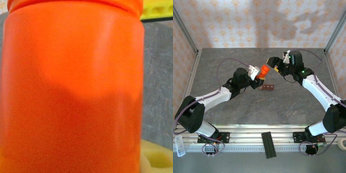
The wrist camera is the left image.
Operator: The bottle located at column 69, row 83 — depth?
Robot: Roughly 5.0 centimeters
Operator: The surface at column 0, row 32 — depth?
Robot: Roughly 43.5 centimeters
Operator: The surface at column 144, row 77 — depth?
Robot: Roughly 40.5 centimeters
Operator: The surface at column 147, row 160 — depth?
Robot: Roughly 6.9 centimeters
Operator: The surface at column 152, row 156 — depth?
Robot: Roughly 7.4 centimeters
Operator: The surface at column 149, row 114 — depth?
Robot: Roughly 34.2 centimeters
